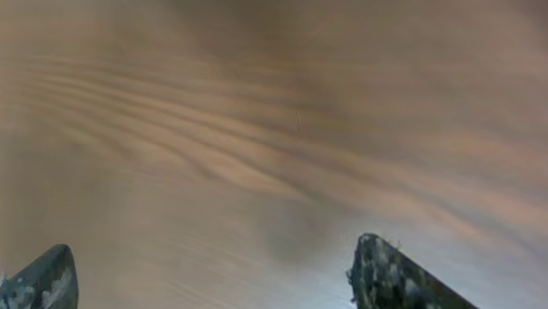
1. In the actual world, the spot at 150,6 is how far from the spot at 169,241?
about 8.0 in
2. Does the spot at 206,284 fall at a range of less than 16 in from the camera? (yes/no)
yes
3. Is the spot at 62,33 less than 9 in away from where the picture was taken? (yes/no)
no
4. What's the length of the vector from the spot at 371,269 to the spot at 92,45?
about 15.9 in
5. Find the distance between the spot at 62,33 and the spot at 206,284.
about 12.3 in
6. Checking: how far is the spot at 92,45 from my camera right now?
about 16.4 in
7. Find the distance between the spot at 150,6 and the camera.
about 14.9 in
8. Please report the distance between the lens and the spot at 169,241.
about 13.4 in
